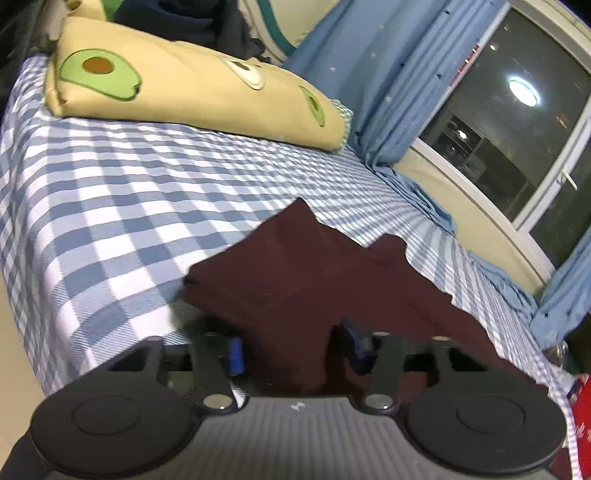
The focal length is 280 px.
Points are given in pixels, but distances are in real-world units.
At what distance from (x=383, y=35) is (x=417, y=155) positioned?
2.412 ft

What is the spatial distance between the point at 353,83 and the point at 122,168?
4.827 feet

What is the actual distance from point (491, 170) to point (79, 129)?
172.8 centimetres

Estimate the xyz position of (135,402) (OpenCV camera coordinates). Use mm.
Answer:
(-41, 36, 52)

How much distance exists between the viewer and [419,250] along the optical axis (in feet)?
1.93

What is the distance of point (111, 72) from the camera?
207mm

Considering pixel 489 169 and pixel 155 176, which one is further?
pixel 489 169

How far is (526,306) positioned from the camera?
100.4cm

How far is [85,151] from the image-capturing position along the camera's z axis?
0.569 ft

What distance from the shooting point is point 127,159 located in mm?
207

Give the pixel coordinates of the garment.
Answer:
[332, 284]

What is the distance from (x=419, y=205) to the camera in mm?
1226

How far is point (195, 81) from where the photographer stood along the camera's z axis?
12.96 inches

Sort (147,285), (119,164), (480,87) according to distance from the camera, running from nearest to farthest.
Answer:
(147,285)
(119,164)
(480,87)

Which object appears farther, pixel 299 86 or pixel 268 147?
pixel 299 86

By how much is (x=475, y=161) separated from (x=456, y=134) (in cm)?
19.2

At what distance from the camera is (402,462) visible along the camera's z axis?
1.57 inches

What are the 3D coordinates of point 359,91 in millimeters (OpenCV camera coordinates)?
(323, -895, 1269)

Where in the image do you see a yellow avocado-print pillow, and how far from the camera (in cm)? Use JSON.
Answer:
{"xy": [192, 88], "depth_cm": 32.8}
